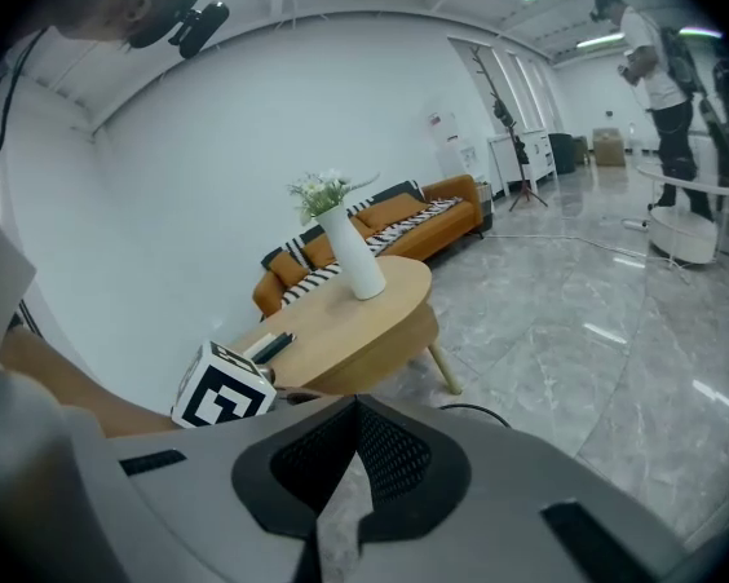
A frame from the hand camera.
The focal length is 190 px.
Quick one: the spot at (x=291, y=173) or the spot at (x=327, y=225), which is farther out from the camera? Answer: spot at (x=291, y=173)
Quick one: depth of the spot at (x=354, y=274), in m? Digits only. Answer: 0.48
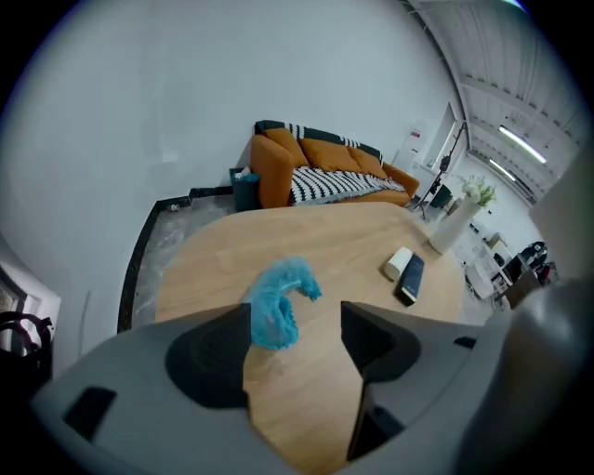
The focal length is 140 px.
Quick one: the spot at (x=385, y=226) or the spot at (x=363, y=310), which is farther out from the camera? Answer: spot at (x=385, y=226)
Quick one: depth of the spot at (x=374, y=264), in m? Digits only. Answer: 0.30
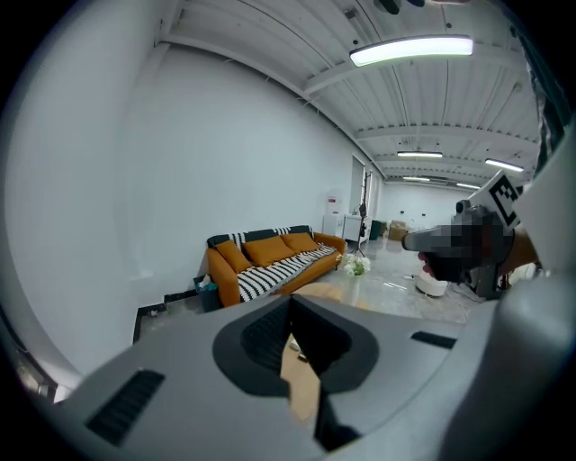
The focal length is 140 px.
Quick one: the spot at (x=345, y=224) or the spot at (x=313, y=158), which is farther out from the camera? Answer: spot at (x=345, y=224)
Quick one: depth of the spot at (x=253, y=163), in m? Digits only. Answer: 1.47
